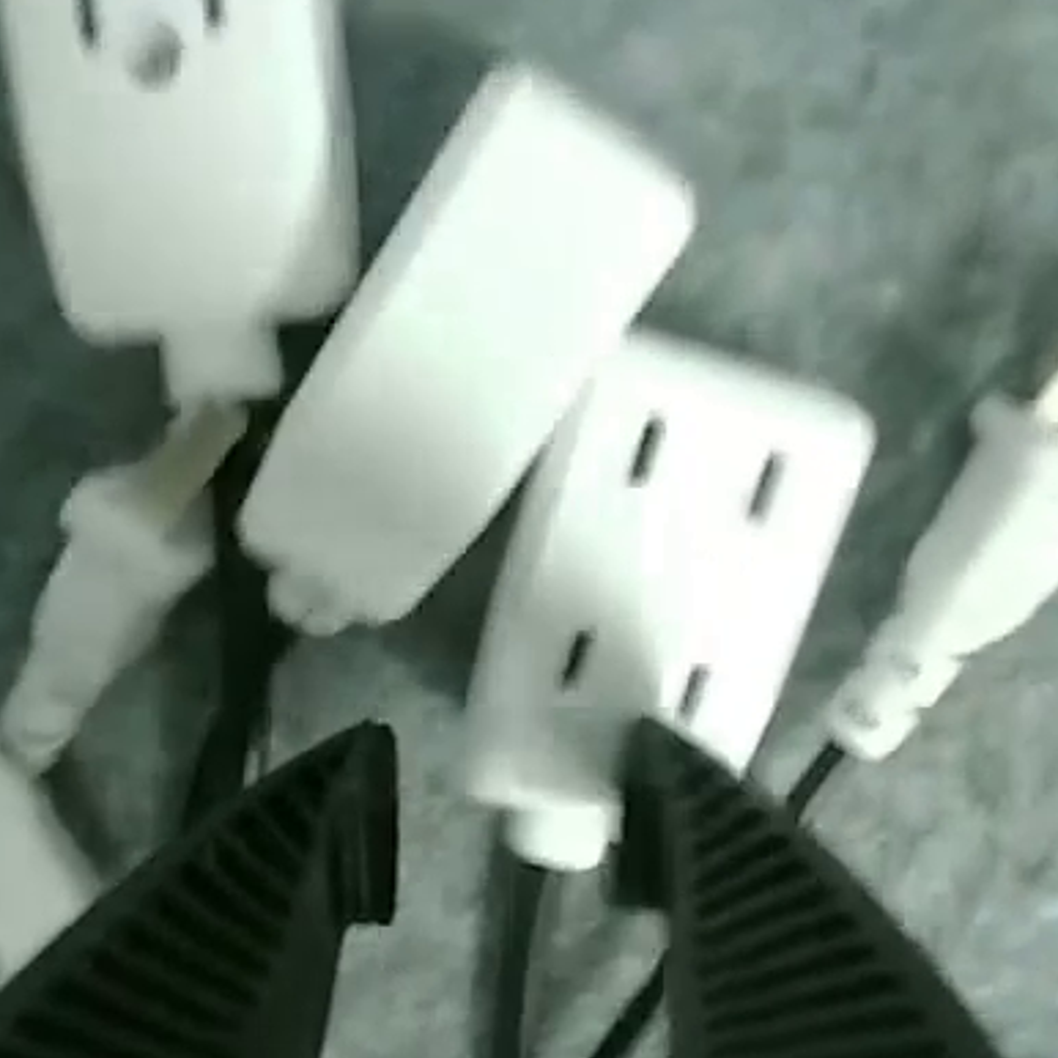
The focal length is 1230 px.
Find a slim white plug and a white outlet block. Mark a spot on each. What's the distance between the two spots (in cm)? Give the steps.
Slim white plug: at (141, 552), depth ≈ 12.4 cm
White outlet block: at (549, 223), depth ≈ 11.6 cm
Difference across the image ≈ 5.1 cm
Depth difference = 12.4 - 11.6 = 0.8 cm
Total distance = √(difference across the image² + depth difference²) = √(5.1² + 0.8²) = 5.2 cm
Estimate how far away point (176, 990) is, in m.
0.089
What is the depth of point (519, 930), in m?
0.147
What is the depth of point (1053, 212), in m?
0.129
